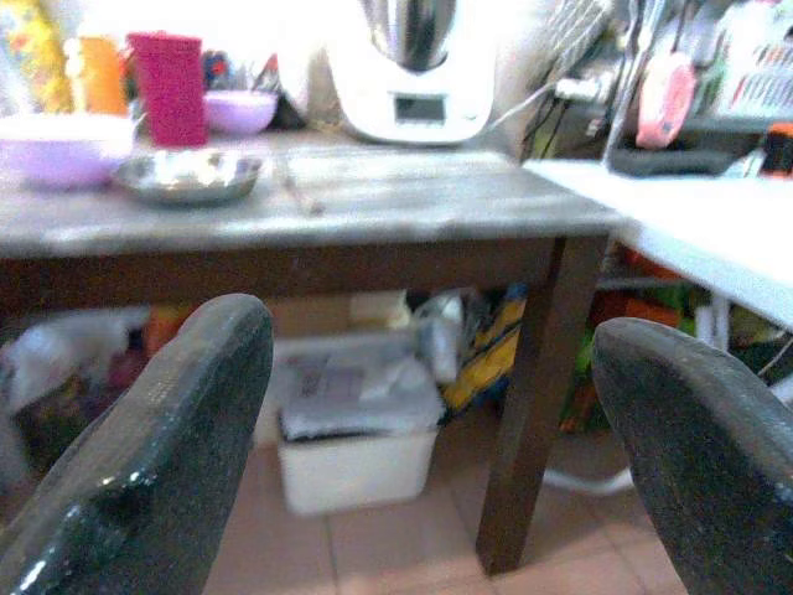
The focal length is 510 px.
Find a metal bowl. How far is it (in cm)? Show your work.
Location: (188, 174)
Endpoints: (115, 177), (257, 177)
Span in pixels = 257 − 115 = 142 px
True span ≈ 14.0 cm
Distance from the camera = focal length × true span ÷ span in pixels = 510 × 14.0 ÷ 142 = 50.3 cm
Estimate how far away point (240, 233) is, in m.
0.458
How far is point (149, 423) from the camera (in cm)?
6.2
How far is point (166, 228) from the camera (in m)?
0.447
